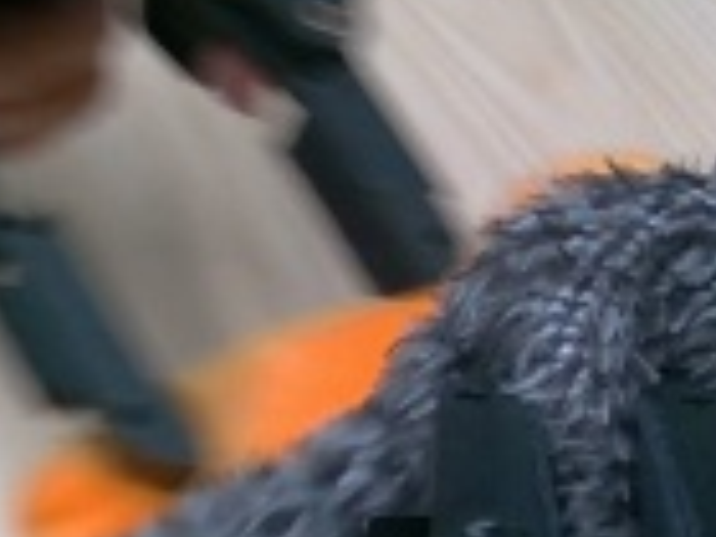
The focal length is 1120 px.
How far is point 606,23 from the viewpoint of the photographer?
361mm

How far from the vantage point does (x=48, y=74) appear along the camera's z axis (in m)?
0.217

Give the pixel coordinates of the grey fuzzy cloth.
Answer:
(713, 304)

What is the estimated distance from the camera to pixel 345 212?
0.165m

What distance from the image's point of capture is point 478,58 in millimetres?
350

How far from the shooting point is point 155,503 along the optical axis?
0.147m

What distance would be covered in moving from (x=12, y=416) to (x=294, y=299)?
72 mm

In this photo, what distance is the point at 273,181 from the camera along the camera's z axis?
12.29 inches

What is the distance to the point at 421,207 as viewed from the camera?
157 mm

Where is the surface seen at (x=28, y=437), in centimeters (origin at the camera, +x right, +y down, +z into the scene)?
(-7.4, 3.9, 25.6)

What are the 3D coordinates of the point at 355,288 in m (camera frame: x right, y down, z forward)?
(0.000, 0.006, 0.284)

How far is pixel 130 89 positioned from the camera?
343 mm
